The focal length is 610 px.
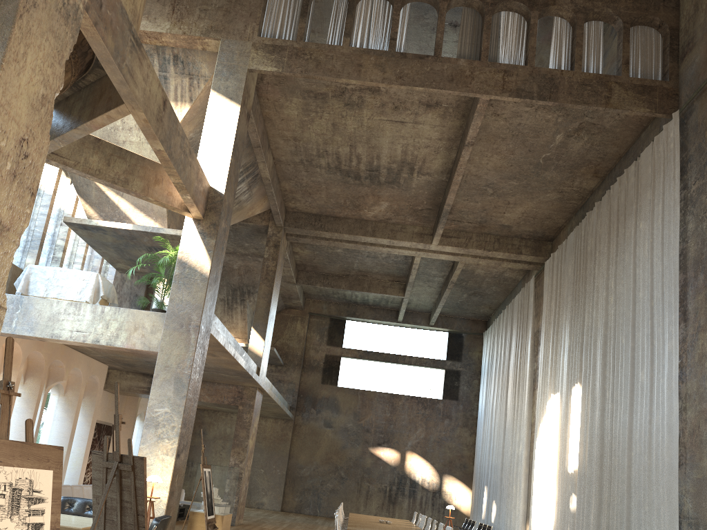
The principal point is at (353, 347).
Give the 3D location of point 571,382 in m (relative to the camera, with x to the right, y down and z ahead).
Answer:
(5.25, 0.86, 14.62)

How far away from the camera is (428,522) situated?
1304 cm

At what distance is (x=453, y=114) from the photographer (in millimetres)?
12823

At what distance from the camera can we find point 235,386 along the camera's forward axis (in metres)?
17.4

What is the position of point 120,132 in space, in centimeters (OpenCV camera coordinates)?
(-483, -446, 1259)

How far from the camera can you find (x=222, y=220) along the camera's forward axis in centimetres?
1082

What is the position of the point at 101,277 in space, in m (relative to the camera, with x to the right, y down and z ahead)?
(-4.80, -1.32, 11.53)

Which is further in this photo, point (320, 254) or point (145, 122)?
point (320, 254)

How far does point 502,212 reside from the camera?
16876 millimetres

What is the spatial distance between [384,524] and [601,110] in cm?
935

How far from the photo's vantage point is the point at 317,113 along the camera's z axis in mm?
13410

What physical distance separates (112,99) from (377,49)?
606 centimetres

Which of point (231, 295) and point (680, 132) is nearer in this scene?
point (680, 132)

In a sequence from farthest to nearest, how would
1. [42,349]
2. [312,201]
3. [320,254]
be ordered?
[320,254] > [312,201] > [42,349]

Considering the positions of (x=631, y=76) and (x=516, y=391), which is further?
(x=516, y=391)

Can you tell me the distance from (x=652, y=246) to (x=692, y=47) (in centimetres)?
358

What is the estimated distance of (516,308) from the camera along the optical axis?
833 inches

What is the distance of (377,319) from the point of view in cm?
2729

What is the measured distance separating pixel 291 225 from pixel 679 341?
11670 mm

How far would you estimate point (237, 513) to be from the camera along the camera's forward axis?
16704 mm

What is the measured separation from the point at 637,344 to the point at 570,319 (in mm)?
3911

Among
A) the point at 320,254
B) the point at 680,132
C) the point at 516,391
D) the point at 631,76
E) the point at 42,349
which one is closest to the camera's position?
the point at 680,132

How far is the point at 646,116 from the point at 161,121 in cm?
943
